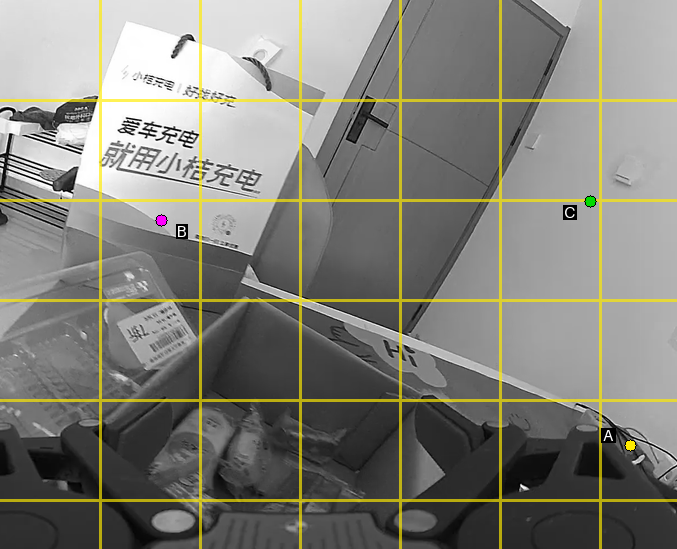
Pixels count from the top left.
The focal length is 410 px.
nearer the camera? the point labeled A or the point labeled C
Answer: The point labeled A.
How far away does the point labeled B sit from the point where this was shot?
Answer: About 36.9cm.
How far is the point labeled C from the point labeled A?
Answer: About 91.9cm.
